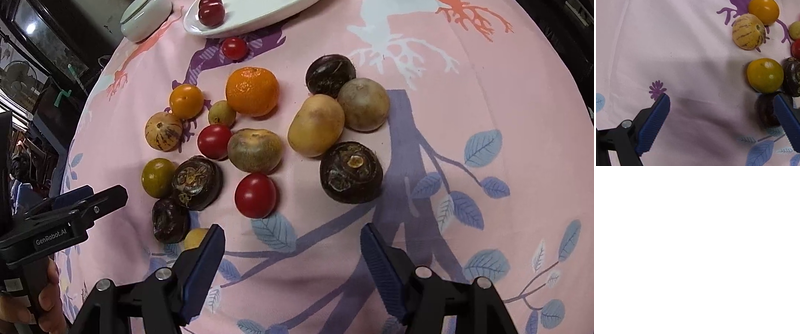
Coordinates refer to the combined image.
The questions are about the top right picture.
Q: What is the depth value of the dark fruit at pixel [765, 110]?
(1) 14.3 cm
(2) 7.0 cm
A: 1
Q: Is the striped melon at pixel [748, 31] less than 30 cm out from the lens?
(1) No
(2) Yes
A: 2
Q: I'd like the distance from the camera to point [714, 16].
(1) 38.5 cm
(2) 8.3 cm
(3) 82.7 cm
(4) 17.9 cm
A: 4
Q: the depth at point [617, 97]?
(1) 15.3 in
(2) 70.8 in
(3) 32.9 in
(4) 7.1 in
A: 4
